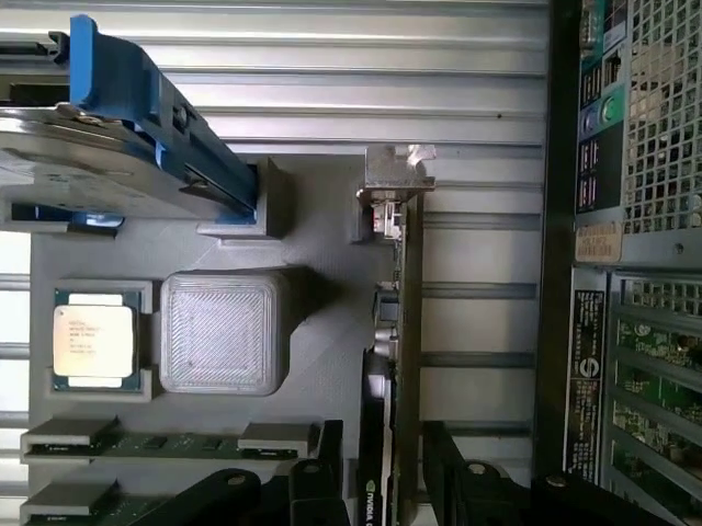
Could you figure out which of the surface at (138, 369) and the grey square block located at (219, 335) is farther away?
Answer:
The surface at (138, 369).
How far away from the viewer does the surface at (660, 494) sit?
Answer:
18.4 centimeters.
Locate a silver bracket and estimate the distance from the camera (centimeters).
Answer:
(393, 174), 11.4 centimeters
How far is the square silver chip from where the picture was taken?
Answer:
22.1 centimeters.
